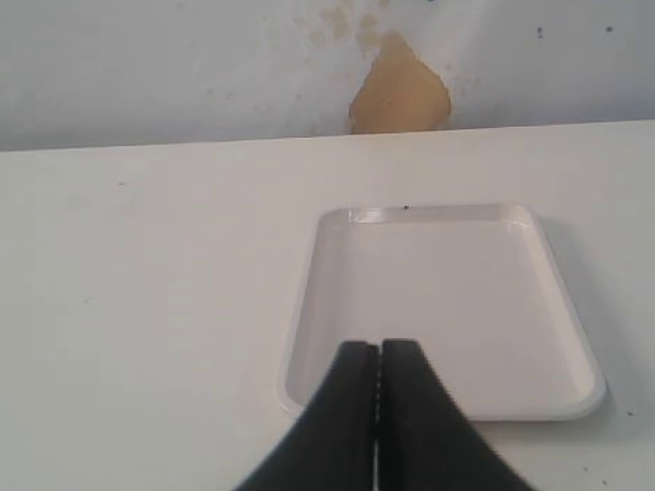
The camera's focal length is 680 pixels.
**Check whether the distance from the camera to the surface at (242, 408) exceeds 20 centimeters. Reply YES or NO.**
YES.

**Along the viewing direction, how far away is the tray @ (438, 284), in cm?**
Approximately 47.3 centimeters.

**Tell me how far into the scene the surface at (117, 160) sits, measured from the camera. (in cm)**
Approximately 70.0 centimeters.

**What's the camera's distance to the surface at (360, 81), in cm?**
Approximately 71.0 centimeters.

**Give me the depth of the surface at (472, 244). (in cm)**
Approximately 51.3 centimeters.

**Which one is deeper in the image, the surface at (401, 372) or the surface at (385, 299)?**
The surface at (385, 299).

